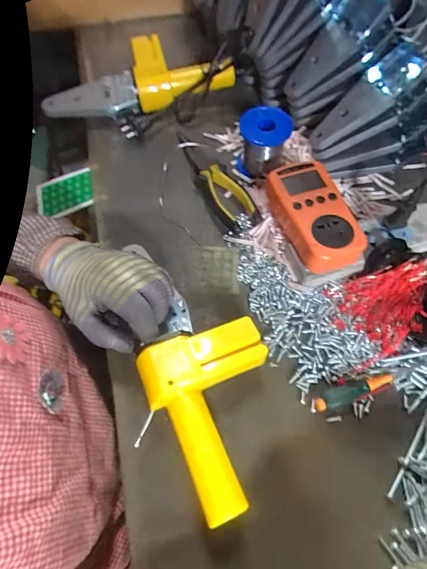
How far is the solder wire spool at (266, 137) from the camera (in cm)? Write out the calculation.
Opposite edges: (259, 105), (259, 177)
Physical span ≈ 9.0 cm
Span in the image = 177 - 105 = 72 px
Focal length ≈ 340 px
Distance = focal length × physical span / span in the image = 340 × 9.0 / 72 = 42.5 cm
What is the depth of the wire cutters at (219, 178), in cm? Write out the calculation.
Opposite edges: (179, 135), (239, 229)
Physical span ≈ 14.5 cm
Span in the image = √((239 - 179)² + (229 - 135)²) = 112 px
Distance = focal length × physical span / span in the image = 340 × 14.5 / 112 = 44.0 cm
